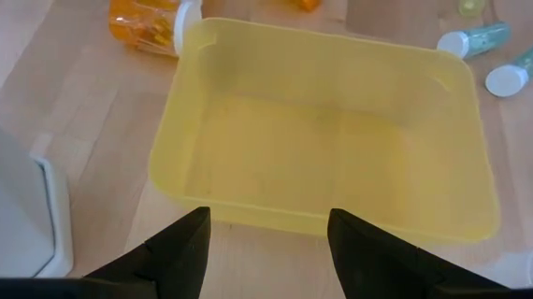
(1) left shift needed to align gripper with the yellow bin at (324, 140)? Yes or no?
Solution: No.
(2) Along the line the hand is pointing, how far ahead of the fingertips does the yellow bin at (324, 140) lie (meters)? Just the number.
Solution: 0.144
